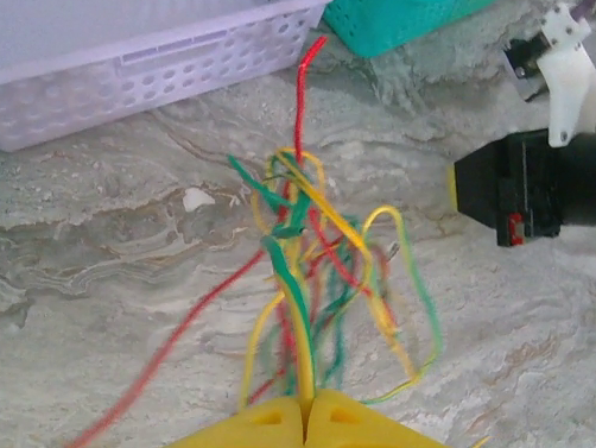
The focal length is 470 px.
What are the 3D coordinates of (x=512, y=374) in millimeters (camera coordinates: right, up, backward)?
(156, -110, -333)

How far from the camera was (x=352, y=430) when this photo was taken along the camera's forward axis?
0.239 feet

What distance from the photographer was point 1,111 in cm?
26.8

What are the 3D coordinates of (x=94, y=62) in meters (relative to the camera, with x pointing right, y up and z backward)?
(-0.113, 0.090, -0.262)

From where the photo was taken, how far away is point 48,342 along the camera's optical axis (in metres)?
0.269

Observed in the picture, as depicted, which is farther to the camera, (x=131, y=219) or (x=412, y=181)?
(x=412, y=181)

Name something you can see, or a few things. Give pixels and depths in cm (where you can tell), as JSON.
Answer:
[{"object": "table", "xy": [52, 271], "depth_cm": 28.6}, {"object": "lilac basket", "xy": [150, 63], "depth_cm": 29.5}, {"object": "cables", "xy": [310, 234]}]

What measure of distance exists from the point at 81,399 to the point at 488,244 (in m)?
0.313

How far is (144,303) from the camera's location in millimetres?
292

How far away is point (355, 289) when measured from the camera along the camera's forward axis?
33.1 centimetres

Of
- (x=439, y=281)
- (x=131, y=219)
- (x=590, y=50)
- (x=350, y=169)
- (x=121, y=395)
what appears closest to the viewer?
(x=121, y=395)

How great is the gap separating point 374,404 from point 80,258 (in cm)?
21.2

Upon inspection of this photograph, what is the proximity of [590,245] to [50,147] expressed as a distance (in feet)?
1.443

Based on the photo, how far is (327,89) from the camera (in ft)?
1.318

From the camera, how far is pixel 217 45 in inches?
12.49

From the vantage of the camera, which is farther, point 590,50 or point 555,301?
point 590,50

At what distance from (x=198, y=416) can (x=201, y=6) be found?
1.070 feet

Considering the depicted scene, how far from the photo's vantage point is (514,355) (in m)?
0.340
